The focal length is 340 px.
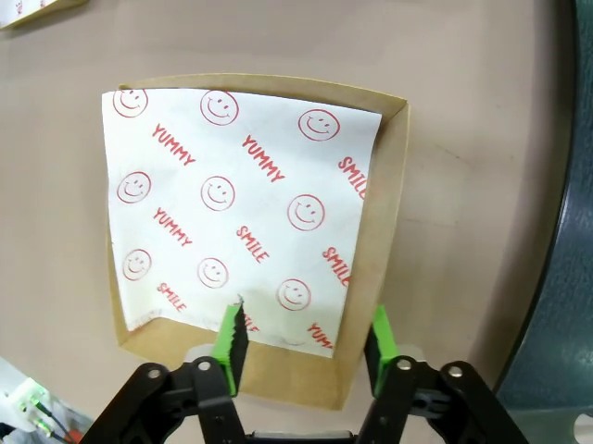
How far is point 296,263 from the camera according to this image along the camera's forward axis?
15.6 cm

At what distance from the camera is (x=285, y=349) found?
0.558 ft

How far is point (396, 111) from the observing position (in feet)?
0.414

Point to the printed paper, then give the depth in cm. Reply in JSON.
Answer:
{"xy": [231, 194], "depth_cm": 14.9}

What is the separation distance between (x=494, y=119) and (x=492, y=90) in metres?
0.015

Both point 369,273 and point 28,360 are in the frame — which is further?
point 28,360

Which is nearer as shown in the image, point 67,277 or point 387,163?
point 387,163

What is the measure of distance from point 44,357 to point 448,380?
12.72 inches

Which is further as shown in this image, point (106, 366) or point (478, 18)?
point (106, 366)

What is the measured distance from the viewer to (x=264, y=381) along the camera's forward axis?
15.8cm

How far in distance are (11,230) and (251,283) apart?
0.223 m

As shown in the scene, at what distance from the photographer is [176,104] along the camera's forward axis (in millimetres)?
138

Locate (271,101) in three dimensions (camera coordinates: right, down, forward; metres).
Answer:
(-0.011, -0.054, 0.134)

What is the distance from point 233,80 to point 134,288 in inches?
4.58

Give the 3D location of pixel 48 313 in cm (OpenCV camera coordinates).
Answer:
(-20.4, 6.9, 21.7)

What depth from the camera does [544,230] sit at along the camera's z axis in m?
0.143

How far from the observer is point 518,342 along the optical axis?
149 mm

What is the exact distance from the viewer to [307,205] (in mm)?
147
